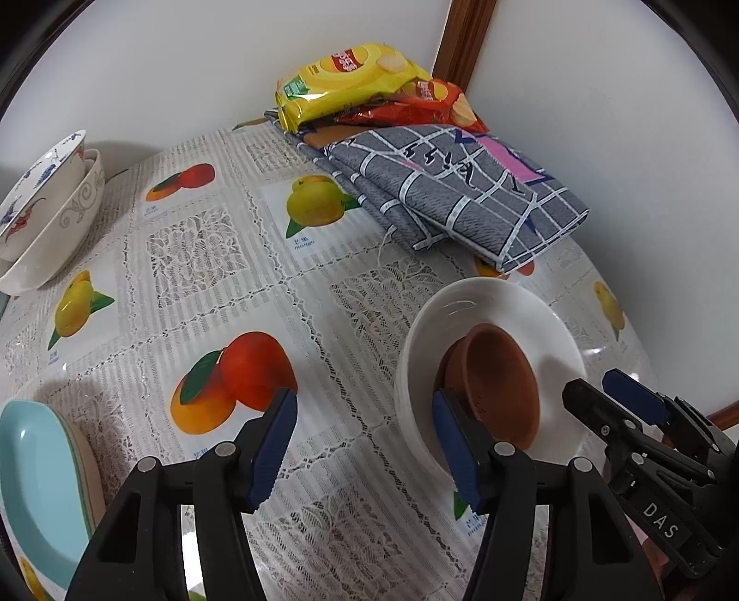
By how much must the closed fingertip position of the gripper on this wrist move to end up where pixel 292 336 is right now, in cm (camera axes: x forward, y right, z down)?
(4.8, -4.6, -2.5)

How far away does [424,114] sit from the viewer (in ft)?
0.95

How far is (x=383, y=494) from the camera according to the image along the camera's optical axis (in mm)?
144

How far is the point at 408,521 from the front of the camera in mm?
137

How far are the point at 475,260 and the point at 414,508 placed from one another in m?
0.19

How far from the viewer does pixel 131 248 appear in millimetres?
186

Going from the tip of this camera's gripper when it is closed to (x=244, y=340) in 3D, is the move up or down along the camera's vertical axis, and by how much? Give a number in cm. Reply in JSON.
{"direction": "up", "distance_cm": 2.3}

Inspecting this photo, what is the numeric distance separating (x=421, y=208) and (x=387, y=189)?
1.33 inches

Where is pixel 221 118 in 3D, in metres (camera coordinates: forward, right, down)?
(0.291, -0.205, -0.293)

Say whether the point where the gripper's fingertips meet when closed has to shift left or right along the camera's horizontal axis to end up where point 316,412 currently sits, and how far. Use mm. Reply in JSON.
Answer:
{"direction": "left", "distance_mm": 28}

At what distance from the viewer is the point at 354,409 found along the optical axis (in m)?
0.17

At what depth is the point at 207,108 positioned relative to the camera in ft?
0.87

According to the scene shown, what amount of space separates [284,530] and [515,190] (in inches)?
14.29

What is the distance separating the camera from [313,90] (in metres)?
0.24

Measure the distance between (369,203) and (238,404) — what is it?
0.19m

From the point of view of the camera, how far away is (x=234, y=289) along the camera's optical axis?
0.616ft

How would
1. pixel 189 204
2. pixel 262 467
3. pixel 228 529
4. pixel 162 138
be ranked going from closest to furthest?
pixel 228 529
pixel 262 467
pixel 189 204
pixel 162 138

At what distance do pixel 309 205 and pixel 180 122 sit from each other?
0.893 feet

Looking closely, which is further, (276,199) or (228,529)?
(276,199)

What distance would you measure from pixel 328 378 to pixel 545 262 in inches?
9.77

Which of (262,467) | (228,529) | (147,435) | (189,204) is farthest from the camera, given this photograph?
(189,204)

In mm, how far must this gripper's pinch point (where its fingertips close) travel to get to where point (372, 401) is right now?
41

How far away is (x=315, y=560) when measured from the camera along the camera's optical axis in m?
0.12

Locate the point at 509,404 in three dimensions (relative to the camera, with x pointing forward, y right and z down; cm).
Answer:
(14.1, 8.2, 4.6)

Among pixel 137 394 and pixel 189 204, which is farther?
pixel 189 204

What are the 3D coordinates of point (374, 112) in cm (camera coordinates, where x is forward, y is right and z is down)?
(28.7, 1.3, -26.4)
